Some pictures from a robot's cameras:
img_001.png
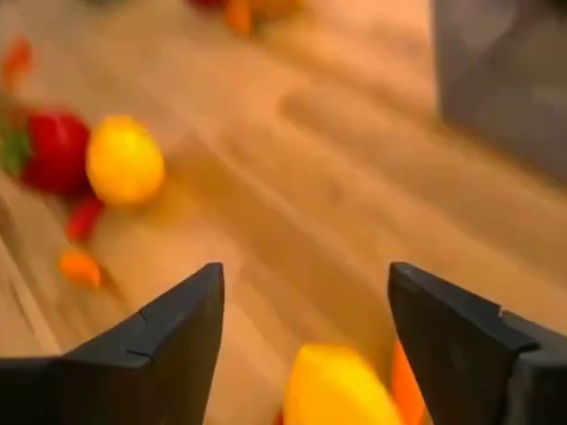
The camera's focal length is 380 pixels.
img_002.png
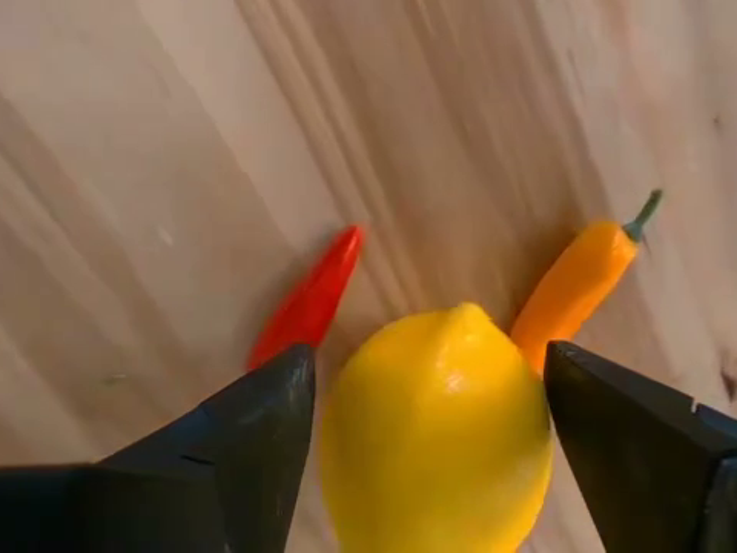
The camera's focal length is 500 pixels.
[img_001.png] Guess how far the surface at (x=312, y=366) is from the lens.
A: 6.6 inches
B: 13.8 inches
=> A: 6.6 inches
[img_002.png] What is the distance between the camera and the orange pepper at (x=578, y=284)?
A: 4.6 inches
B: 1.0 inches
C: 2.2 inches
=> A: 4.6 inches
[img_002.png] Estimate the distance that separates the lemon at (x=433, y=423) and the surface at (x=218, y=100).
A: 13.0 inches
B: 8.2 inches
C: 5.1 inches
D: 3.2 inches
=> D: 3.2 inches
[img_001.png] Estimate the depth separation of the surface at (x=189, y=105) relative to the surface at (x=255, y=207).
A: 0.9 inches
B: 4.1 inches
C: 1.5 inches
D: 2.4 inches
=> D: 2.4 inches
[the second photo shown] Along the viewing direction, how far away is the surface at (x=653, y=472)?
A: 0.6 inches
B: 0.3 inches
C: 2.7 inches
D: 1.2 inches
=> C: 2.7 inches
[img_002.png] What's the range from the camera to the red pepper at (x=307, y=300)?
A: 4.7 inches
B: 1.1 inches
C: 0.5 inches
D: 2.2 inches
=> A: 4.7 inches
